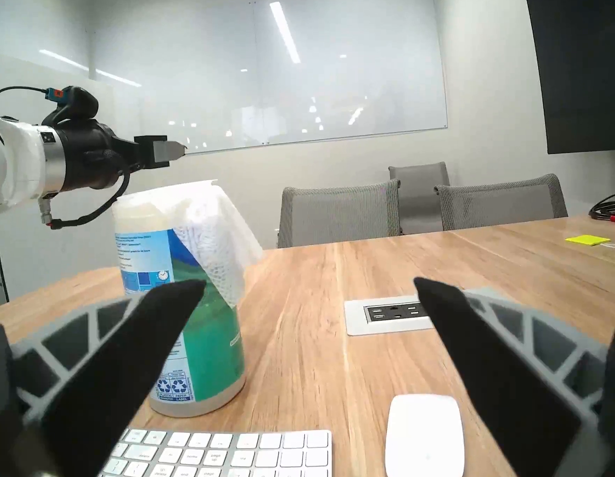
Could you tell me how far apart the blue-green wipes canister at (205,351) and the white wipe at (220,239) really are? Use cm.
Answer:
approx. 11 cm
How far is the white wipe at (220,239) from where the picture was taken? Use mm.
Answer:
approx. 302 mm
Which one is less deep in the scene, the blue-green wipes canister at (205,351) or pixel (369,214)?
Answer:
the blue-green wipes canister at (205,351)
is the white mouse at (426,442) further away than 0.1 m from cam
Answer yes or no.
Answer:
yes
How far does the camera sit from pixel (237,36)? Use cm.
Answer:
approx. 257 cm
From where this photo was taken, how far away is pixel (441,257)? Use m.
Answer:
approx. 0.77 m
